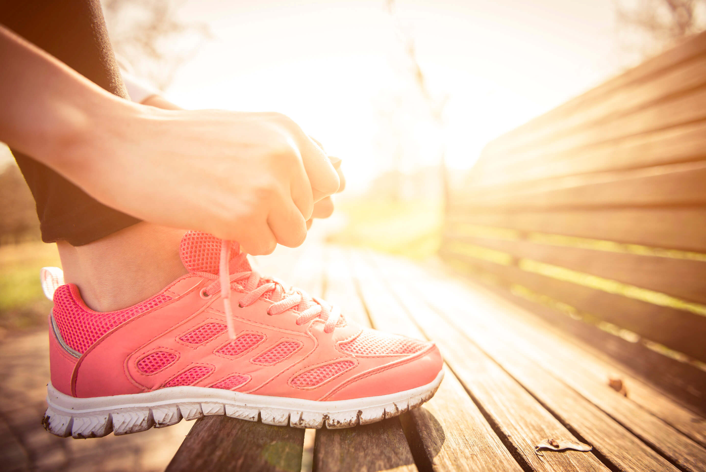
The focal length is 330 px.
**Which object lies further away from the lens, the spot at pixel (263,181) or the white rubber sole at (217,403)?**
The white rubber sole at (217,403)

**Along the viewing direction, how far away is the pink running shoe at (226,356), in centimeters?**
~23.0cm

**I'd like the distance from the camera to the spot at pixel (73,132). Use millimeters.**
~155mm

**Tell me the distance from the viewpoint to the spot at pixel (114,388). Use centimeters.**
~21.6cm

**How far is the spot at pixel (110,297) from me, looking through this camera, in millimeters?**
~227mm

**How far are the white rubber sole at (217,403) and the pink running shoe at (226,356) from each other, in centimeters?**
~3.0cm

